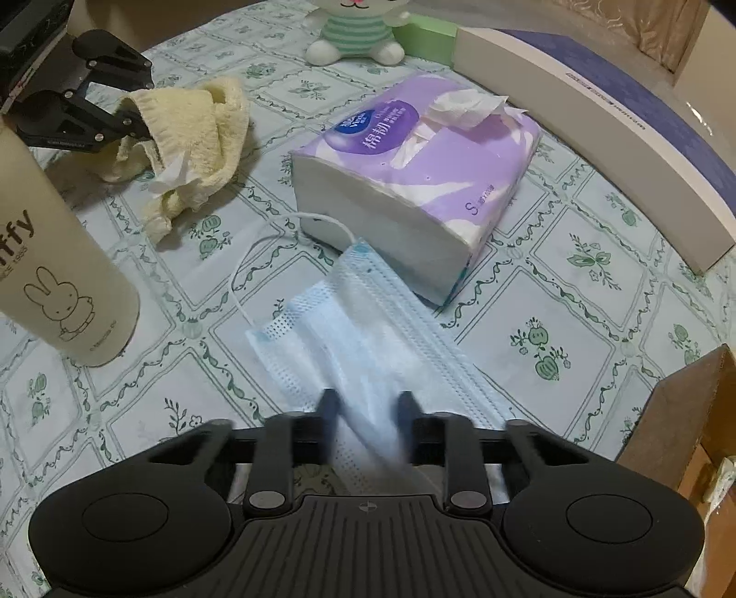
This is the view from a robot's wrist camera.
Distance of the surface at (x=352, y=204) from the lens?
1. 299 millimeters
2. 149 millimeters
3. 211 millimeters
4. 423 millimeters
2. 149 millimeters

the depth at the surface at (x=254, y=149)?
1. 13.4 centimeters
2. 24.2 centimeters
2. 24.2 centimeters

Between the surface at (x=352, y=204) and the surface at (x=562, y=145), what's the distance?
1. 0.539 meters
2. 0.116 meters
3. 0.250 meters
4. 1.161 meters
3. 0.250 meters

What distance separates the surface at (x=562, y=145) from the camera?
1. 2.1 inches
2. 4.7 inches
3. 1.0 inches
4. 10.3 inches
4. 10.3 inches

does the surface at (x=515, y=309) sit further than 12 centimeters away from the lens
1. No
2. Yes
2. Yes

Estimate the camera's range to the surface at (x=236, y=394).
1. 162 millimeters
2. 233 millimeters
1. 162 millimeters

